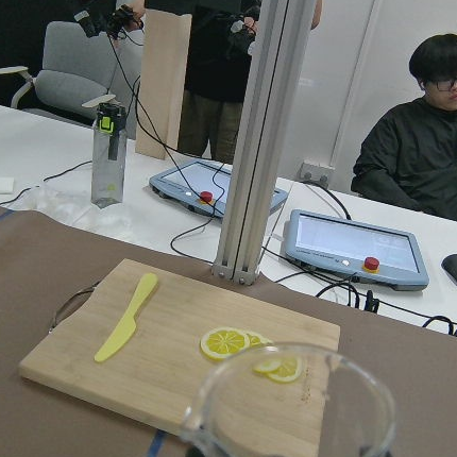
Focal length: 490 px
Operator: How long is the bottle, as best you can tell?
Robot: around 22.3 centimetres
Operator: What's the bottle's width?
Robot: around 6.9 centimetres
Operator: Which of the two, the wooden board at pixel (148, 383) or the bottle, is further from the camera?
Robot: the bottle
